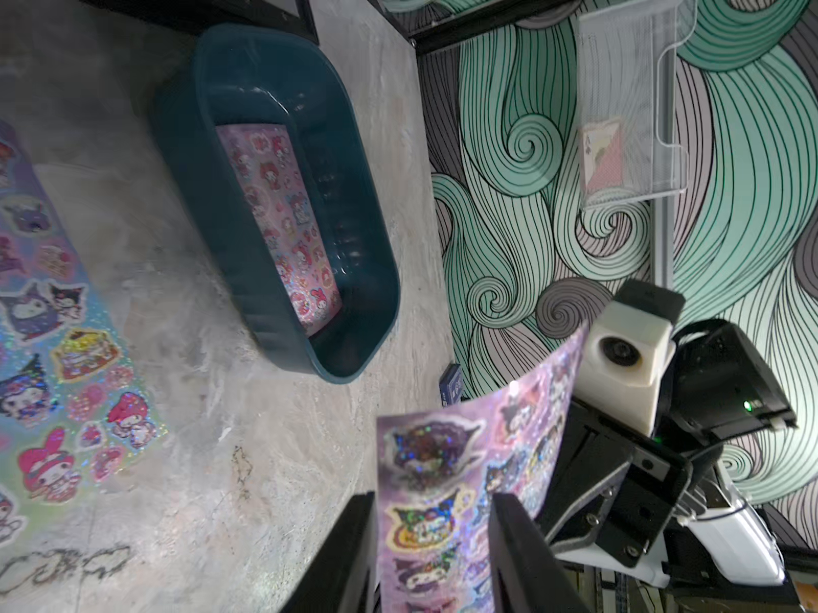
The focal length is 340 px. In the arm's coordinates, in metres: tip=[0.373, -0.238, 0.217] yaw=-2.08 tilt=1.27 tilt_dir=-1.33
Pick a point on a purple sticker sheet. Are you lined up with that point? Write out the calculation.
Purple sticker sheet: at (53, 418)
Where the gripper would land, going straight down: (57, 463)
Gap right in the picture ~ -0.006 m
Gap up in the picture ~ 0.021 m
Picture right, in the arm's axes = (cos(yaw), sin(yaw)) = (cos(-2.08), sin(-2.08)) = (-0.487, -0.873)
Picture up, in the arm's axes = (-sin(yaw), cos(yaw)) = (0.873, -0.487)
Move = gap right * picture right + gap up * picture up = -0.006 * (-0.487, -0.873) + 0.021 * (0.873, -0.487) = (0.021, -0.005) m
New position = tip + move = (0.373, -0.238) + (0.021, -0.005) = (0.394, -0.243) m
Distance to move = sqrt(0.021**2 + (-0.005)**2) = 0.022 m
Lined up (within 0.02 m)? 0.022 >= 0.02, so no
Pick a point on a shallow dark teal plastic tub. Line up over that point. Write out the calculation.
Shallow dark teal plastic tub: at (258, 75)
Where the gripper would land, going straight down: (57, 463)
Gap right in the picture ~ 0.058 m
Gap up in the picture ~ 0.270 m
Picture right, in the arm's axes = (cos(yaw), sin(yaw)) = (cos(-2.08), sin(-2.08)) = (-0.487, -0.873)
Picture up, in the arm's axes = (-sin(yaw), cos(yaw)) = (0.873, -0.487)
Move = gap right * picture right + gap up * picture up = 0.058 * (-0.487, -0.873) + 0.270 * (0.873, -0.487) = (0.207, -0.182) m
New position = tip + move = (0.373, -0.238) + (0.207, -0.182) = (0.580, -0.420) m
Distance to move = sqrt(0.207**2 + (-0.182)**2) = 0.276 m
Lined up before moving (within 0.02 m)? 0.276 >= 0.02, so no
